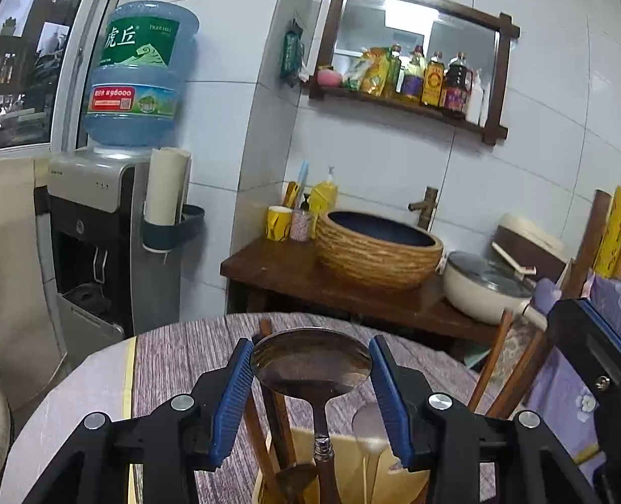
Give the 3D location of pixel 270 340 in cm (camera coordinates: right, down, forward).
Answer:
(-1.5, 3.2, 10.7)

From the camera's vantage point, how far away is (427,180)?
1.057 meters

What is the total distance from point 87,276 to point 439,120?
1225 mm

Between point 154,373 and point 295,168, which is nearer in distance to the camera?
point 154,373

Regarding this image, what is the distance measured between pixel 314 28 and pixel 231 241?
0.865 m

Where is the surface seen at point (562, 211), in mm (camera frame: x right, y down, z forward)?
(1034, -180, 951)

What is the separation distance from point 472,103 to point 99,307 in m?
1.328

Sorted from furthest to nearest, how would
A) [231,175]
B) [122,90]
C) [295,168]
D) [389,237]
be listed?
1. [295,168]
2. [389,237]
3. [231,175]
4. [122,90]

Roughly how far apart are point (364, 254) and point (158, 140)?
60.4 centimetres

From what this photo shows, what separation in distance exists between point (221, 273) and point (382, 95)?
77.3cm

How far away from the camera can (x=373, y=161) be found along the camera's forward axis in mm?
1080

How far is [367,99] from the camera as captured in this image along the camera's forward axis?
95.6 centimetres

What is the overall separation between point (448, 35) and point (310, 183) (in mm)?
819

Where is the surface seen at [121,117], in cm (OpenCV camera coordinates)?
(-43.5, -31.6, 56.8)

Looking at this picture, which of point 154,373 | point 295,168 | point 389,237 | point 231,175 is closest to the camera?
point 154,373

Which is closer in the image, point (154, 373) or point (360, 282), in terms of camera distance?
point (154, 373)

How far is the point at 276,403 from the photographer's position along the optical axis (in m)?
0.173

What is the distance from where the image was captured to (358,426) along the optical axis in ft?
0.577

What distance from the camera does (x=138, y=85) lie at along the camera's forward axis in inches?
21.72

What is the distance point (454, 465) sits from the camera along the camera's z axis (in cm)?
5.0

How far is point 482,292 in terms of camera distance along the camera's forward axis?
679mm

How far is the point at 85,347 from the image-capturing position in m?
0.716

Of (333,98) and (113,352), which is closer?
(113,352)
